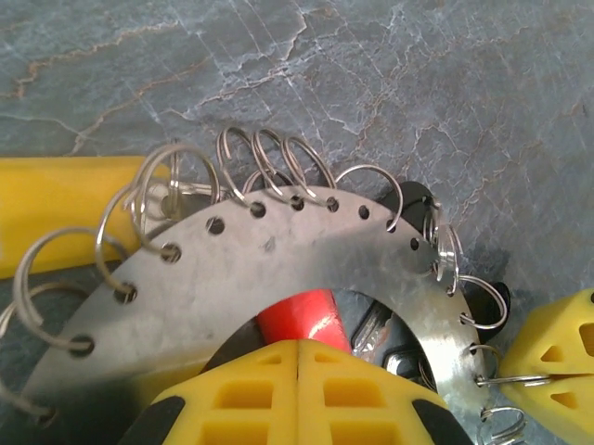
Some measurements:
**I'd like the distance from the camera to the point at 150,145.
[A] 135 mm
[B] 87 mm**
[B]

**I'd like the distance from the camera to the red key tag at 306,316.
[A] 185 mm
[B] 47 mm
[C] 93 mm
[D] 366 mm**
[C]

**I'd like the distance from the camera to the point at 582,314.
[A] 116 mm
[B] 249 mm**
[A]

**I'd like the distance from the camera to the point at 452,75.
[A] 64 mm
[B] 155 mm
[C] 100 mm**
[B]

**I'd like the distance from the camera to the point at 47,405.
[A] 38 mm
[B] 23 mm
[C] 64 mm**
[C]

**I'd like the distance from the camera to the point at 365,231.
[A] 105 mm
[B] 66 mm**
[A]

